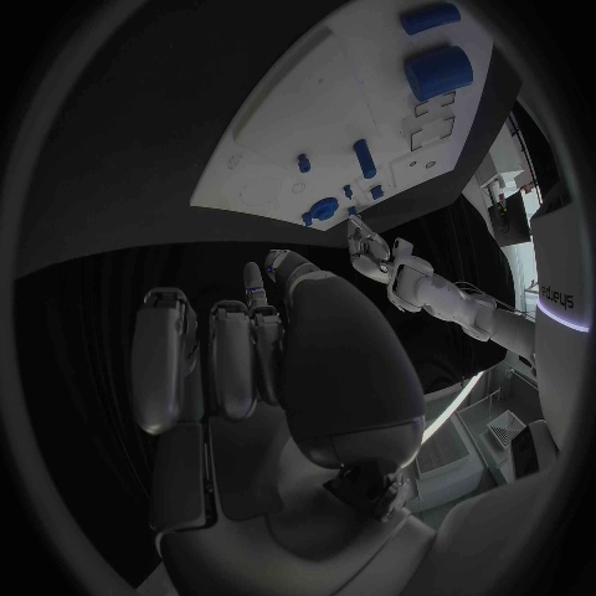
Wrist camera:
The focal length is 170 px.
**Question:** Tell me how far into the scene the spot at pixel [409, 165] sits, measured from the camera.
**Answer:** Roughly 22.3 centimetres.

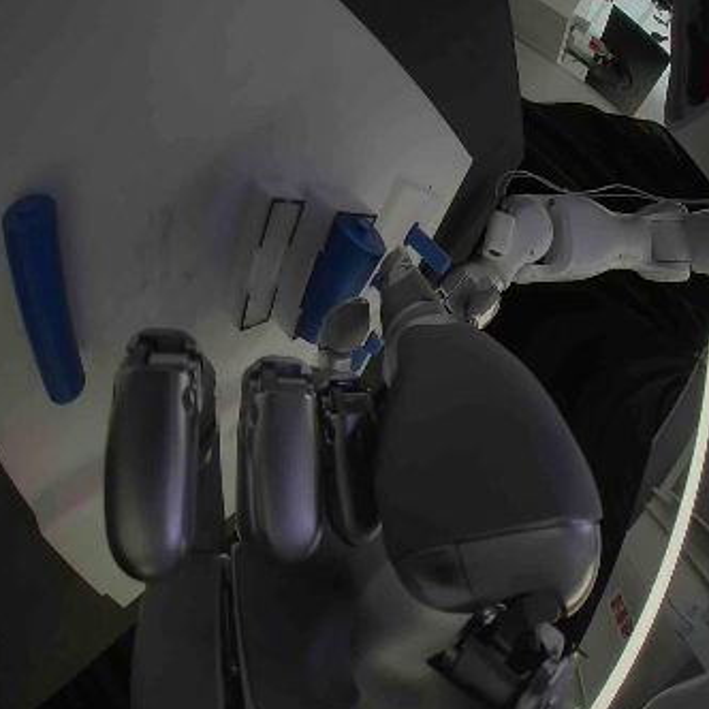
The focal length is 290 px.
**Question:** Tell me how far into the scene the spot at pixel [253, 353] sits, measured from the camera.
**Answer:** Roughly 17.4 centimetres.

